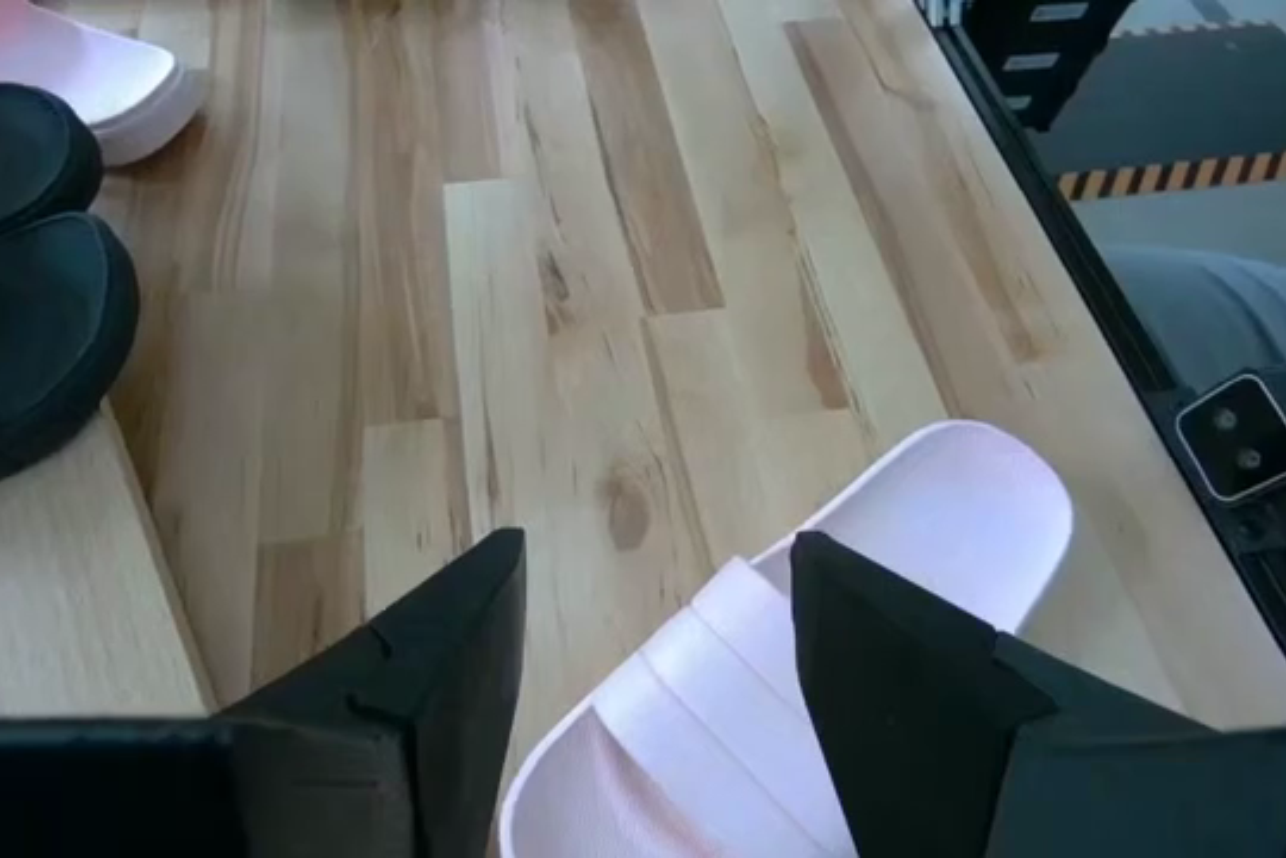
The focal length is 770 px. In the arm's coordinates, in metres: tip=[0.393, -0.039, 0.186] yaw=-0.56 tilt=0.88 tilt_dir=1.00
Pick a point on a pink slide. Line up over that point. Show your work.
Pink slide: pixel (677, 771)
Spot straight below the gripper: (628, 744)
Gap right in the picture ≈ 0.015 m
Gap up in the picture ≈ -0.008 m
Picture right, in the arm's axes = (cos(yaw), sin(yaw)) = (cos(-0.56), sin(-0.56)) = (0.847, -0.531)
Picture up, in the arm's axes = (-sin(yaw), cos(yaw)) = (0.531, 0.847)
Move = gap right × picture right + gap up × picture up = 0.015 × (0.847, -0.531) + (-0.008) × (0.531, 0.847) = (0.008, -0.015) m
Target = tip + move = (0.393, -0.039) + (0.008, -0.015) = (0.401, -0.054) m
Length of the move = √(0.008² + (-0.015)²) = 0.017 m
Lined up before moving (within 0.02 m)? 0.017 < 0.02, so yes
